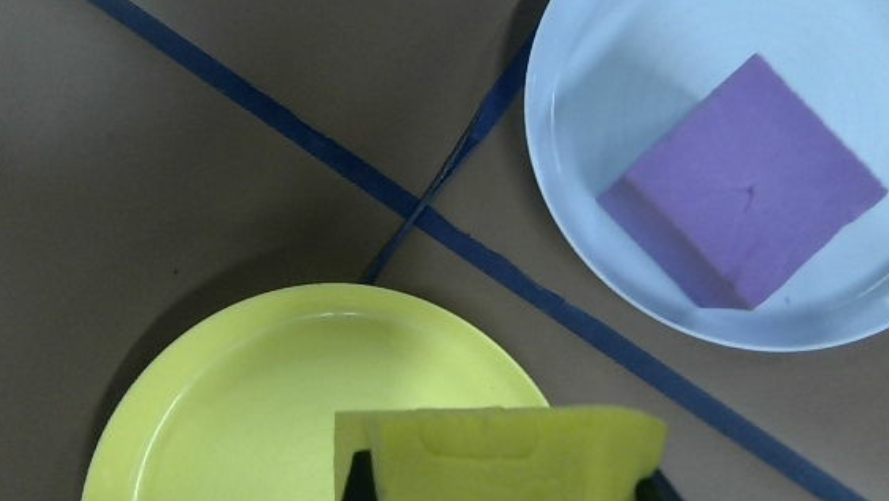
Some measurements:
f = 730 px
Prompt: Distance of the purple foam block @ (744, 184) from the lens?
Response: 228 mm.

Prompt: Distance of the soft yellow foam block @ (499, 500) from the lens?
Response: 142 mm.

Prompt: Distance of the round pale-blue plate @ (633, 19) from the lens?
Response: 298 mm.

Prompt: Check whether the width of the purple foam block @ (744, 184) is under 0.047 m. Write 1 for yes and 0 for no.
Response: 0

